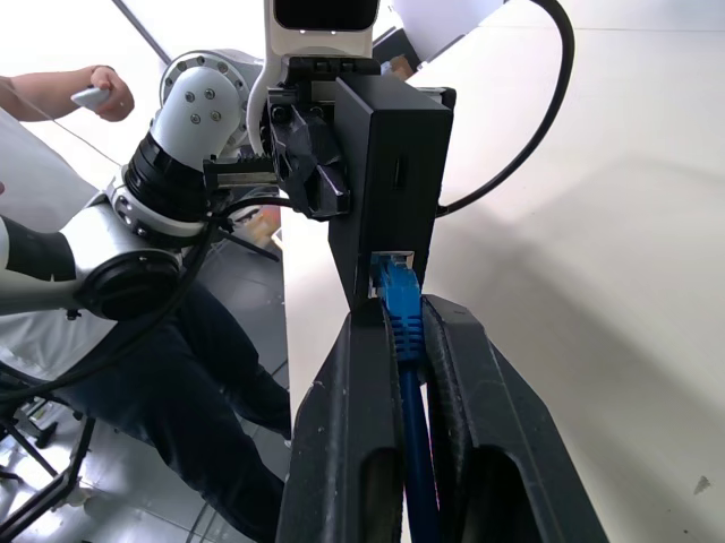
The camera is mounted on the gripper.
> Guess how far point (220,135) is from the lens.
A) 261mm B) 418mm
A
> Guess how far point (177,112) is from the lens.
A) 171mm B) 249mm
B
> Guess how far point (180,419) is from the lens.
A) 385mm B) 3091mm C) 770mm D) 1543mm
C
